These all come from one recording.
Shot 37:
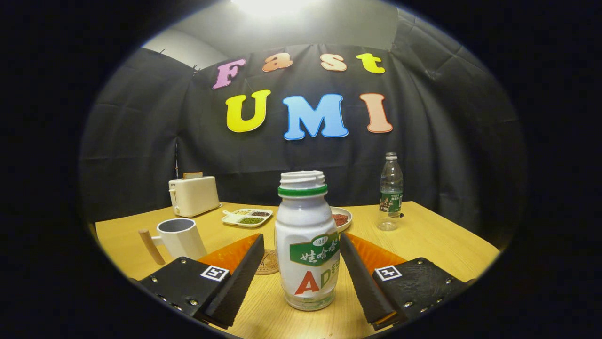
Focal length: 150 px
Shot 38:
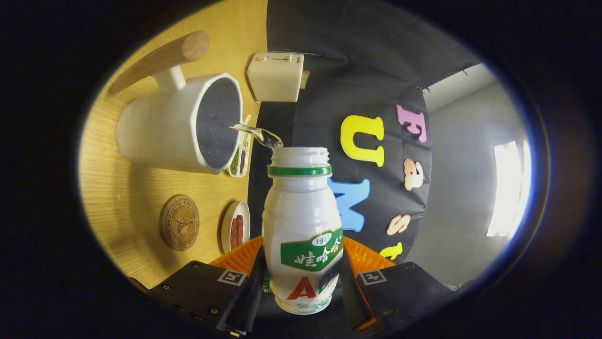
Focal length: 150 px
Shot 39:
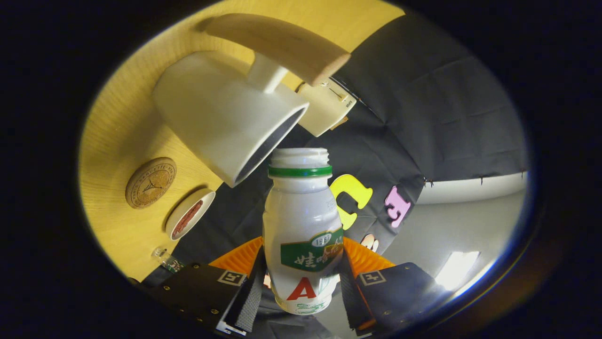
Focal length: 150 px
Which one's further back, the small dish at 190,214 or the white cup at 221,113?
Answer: small dish
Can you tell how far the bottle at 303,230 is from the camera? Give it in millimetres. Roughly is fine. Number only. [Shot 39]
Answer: 83
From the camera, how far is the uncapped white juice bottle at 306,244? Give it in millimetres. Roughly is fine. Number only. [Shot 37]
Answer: 108
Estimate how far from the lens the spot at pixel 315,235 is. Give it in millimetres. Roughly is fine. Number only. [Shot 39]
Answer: 84
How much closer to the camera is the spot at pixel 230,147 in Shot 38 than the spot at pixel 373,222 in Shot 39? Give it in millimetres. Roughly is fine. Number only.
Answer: 958
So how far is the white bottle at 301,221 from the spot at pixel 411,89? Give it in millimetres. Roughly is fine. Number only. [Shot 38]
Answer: 1770
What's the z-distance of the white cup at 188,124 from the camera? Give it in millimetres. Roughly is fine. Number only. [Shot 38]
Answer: 46
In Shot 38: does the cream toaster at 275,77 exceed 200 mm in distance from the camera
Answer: yep
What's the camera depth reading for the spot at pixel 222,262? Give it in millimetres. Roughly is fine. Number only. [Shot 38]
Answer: 77
